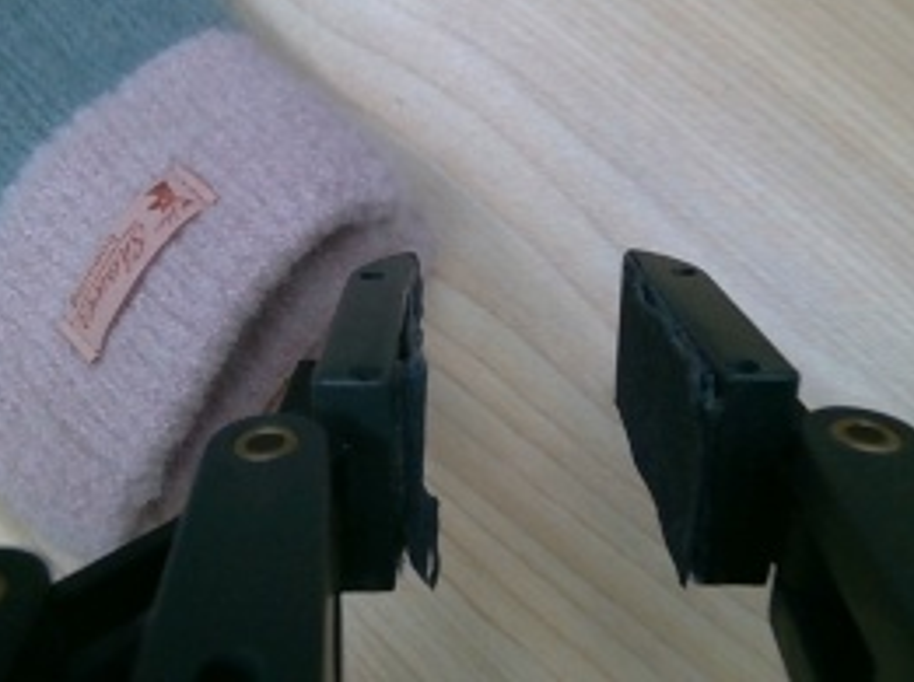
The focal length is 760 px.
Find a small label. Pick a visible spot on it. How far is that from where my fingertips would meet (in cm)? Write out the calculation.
Where the fingertips would meet: pixel (517, 306), depth ≈ 11.2 cm
Small label: pixel (173, 201), depth ≈ 11.5 cm
Ahead = object depth - fingertip depth = 11.5 - 11.2 = 0.3 cm
Right of the fingertips ≈ -5.2 cm
Down from the fingertips ≈ -1.6 cm
Straight-line distance = √(ahead² + right² + down²) = √(0.3² + (-5.2)² + (-1.6)²) = 5.4 cm
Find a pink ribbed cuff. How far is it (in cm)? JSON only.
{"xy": [78, 435], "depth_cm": 11.0}
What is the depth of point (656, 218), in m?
0.160
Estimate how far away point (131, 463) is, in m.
0.108
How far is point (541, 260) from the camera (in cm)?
15.7
